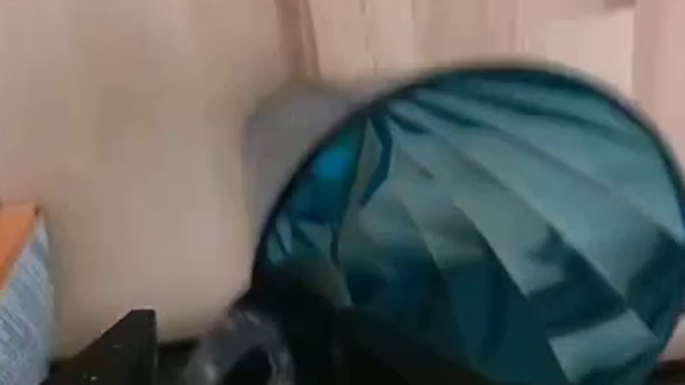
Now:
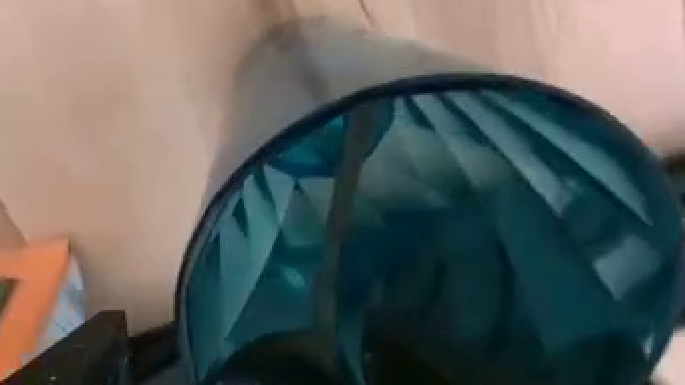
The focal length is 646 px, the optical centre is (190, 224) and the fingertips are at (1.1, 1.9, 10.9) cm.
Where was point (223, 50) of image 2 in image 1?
[248, 80]
